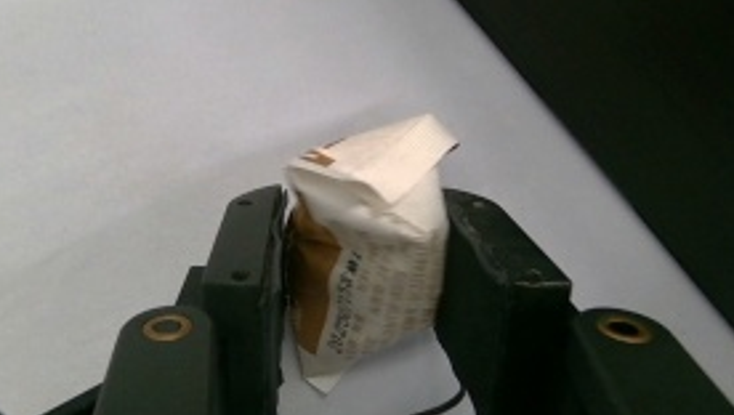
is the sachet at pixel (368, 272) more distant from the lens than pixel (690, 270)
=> no
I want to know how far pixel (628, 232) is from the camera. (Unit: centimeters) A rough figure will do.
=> 13
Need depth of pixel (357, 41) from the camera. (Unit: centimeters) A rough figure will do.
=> 13
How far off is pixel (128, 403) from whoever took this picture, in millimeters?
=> 54
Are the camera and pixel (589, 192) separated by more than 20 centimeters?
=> no
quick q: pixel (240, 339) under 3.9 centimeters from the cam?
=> no
